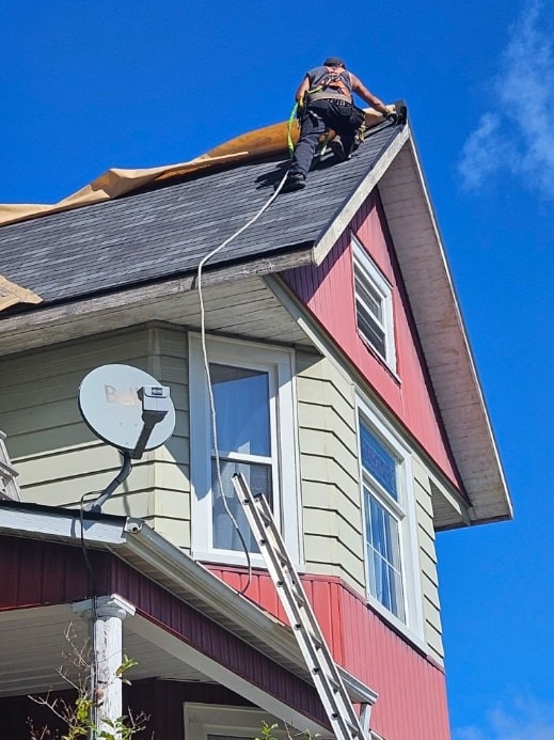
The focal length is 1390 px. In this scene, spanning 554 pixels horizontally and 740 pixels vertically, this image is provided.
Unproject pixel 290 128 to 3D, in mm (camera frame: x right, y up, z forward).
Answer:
(138, 2360, 13667)

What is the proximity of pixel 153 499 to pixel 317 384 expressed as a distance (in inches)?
74.9

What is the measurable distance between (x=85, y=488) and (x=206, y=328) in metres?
1.59

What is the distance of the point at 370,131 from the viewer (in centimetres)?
1440

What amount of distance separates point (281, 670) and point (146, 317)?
3.14 meters

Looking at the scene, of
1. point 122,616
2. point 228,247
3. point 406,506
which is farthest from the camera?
point 406,506

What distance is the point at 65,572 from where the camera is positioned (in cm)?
733

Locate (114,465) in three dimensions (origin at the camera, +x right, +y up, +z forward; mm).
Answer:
(-1230, -721, 10587)

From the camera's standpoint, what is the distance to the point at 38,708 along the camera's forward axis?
923 centimetres

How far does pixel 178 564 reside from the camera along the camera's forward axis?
7514mm

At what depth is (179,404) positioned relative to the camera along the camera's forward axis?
10.8 m

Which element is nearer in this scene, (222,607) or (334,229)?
(222,607)

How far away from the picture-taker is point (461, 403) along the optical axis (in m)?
15.1

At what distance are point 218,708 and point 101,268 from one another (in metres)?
3.90

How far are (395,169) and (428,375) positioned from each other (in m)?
2.31

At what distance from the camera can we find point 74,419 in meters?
10.9

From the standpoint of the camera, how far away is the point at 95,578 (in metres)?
7.26

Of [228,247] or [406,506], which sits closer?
[228,247]

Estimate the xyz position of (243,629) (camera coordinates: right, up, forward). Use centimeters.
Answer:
(-20, -158, 845)

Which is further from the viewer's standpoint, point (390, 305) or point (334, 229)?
point (390, 305)

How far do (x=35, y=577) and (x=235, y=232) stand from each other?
15.3ft

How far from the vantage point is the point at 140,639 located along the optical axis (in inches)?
333

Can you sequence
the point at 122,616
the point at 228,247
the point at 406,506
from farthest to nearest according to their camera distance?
the point at 406,506
the point at 228,247
the point at 122,616
